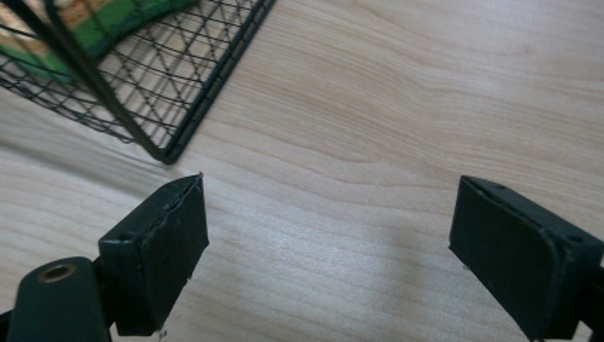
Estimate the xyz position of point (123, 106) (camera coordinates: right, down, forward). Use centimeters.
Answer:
(-5.2, -1.9, 9.1)

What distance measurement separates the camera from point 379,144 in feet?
0.442

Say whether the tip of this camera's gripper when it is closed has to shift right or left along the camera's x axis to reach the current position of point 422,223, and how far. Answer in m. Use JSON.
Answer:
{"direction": "right", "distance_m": 0.039}

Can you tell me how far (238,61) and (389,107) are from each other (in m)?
0.076

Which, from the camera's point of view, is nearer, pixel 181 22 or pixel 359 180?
pixel 359 180

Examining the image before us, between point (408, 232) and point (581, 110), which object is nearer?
point (408, 232)

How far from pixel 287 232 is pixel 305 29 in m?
0.108

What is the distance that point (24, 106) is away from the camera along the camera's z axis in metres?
0.139

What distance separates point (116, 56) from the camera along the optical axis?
0.150 meters

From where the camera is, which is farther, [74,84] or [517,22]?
[517,22]

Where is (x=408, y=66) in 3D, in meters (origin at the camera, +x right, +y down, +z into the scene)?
(0.053, -0.052, 0.154)

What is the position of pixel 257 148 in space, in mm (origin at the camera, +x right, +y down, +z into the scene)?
(-19, -9, 132)

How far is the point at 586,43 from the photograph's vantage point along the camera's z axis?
6.50 inches

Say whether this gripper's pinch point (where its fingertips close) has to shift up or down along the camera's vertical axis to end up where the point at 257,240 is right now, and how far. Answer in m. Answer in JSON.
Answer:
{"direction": "down", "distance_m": 0.020}

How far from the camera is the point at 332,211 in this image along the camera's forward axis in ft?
0.401

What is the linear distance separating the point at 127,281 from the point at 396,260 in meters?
0.089

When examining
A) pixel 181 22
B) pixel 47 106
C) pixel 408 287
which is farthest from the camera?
pixel 181 22

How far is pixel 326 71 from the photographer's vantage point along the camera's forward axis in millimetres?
151

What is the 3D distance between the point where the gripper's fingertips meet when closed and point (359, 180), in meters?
0.022

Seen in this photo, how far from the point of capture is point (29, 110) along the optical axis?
0.453ft

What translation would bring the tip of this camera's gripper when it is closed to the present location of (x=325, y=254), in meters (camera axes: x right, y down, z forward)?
(0.000, 0.025, 0.003)

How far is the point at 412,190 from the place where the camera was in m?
0.127

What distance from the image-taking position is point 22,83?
145 millimetres

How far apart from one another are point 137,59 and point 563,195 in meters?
0.201

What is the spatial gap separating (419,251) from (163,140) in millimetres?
114

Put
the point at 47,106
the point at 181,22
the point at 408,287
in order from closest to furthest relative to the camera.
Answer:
1. the point at 408,287
2. the point at 47,106
3. the point at 181,22

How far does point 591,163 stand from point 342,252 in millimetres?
118
